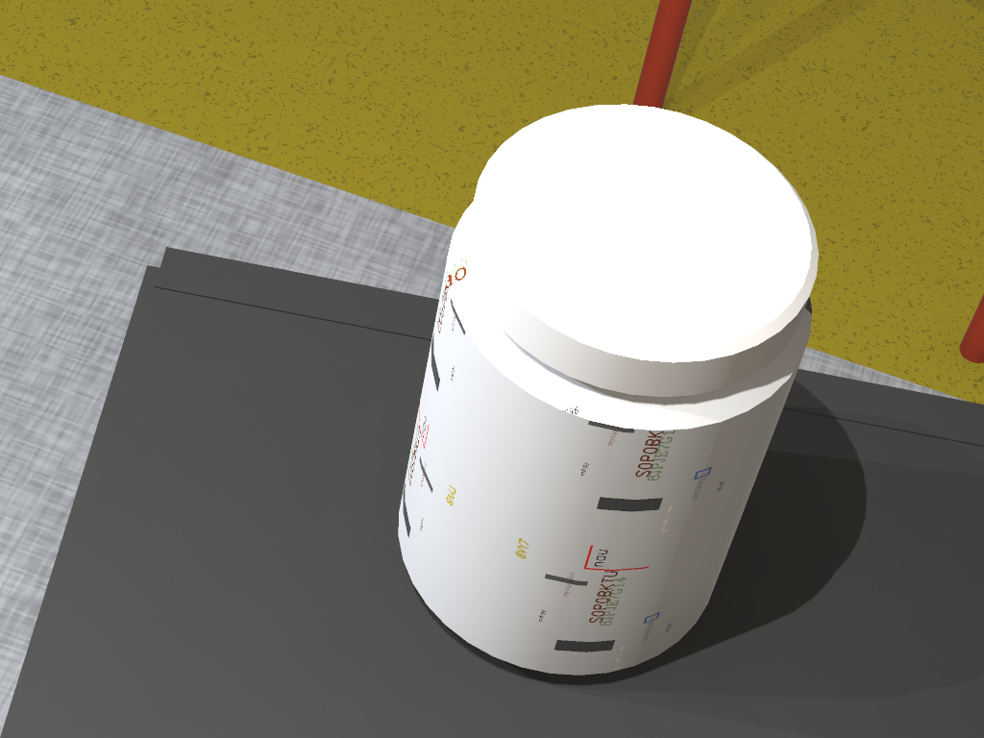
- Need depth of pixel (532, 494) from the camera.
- 19.3 inches.
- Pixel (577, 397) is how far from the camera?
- 18.4 inches.
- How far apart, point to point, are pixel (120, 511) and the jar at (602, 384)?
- 5.9 inches.
